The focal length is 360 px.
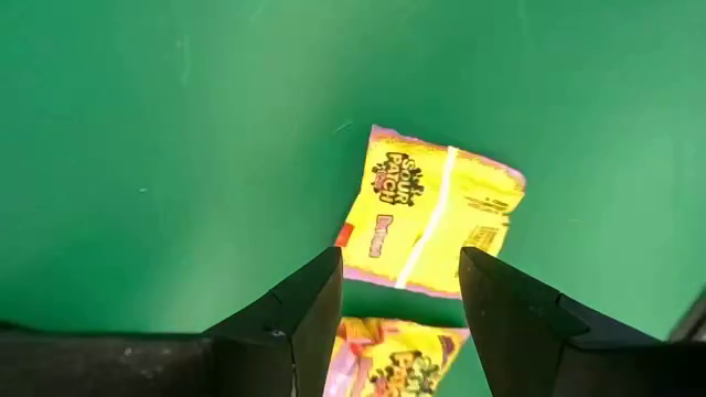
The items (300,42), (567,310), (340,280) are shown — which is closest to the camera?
(567,310)

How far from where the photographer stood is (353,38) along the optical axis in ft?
0.495

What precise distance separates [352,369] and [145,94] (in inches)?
6.20

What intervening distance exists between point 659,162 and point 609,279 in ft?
0.211

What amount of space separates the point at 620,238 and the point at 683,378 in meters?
0.176

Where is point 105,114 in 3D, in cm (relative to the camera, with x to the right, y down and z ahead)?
(-11.0, -3.8, 15.5)

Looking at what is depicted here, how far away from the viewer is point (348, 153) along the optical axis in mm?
164

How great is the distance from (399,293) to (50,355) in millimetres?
161

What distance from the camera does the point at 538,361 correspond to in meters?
0.065

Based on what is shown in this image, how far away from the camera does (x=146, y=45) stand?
0.486ft

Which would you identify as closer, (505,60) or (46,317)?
(505,60)

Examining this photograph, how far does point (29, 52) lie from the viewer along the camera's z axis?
14.7 cm

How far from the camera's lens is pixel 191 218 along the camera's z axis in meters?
0.170

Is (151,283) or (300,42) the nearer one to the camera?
(300,42)

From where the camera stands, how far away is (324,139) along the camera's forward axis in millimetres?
162

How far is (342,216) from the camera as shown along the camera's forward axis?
0.566ft

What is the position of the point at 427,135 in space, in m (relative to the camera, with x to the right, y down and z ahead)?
(0.033, -0.031, 0.163)

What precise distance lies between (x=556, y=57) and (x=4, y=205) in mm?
260

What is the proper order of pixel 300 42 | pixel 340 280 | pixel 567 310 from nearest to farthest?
pixel 567 310 → pixel 340 280 → pixel 300 42

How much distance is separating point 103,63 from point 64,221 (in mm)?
77

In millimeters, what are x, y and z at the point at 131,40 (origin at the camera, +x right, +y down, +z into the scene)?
(-94, -67, 147)

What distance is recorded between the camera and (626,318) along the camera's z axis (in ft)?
0.644

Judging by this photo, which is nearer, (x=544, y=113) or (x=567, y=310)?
(x=567, y=310)
